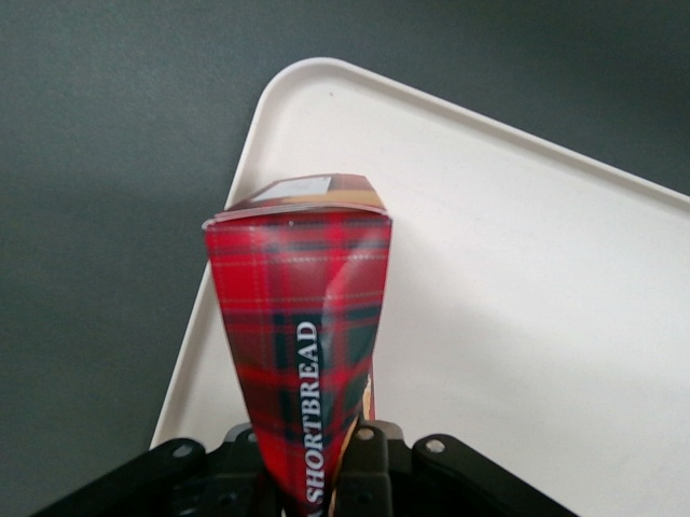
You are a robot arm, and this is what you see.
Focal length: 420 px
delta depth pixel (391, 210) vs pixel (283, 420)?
Around 143 mm.
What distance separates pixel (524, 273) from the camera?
Around 240 mm.
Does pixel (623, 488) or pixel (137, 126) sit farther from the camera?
Pixel (623, 488).
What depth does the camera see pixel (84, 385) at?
Around 231 mm.
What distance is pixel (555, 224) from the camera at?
Around 238 mm.
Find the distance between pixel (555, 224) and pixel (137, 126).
Around 235 mm.
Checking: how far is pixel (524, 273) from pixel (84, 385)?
Around 256 mm.
